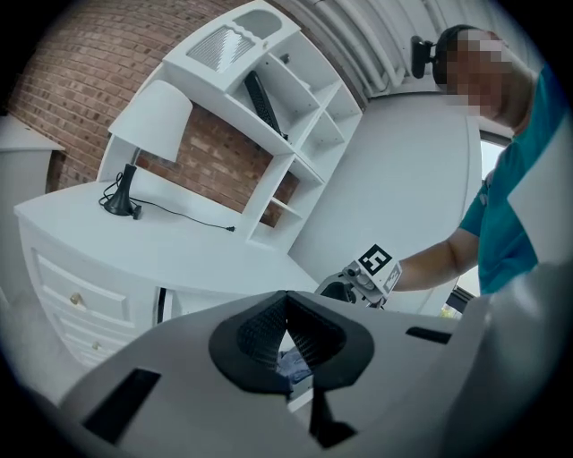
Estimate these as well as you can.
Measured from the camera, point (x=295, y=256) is 47.2 inches away.
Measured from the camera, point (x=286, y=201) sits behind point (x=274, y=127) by 17.9 inches.
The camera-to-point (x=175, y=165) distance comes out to 23.3 inches.
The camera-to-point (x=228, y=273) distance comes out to 14.3 inches.
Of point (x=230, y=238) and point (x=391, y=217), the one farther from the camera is point (x=391, y=217).
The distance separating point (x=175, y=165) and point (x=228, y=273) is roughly 27.4 inches.
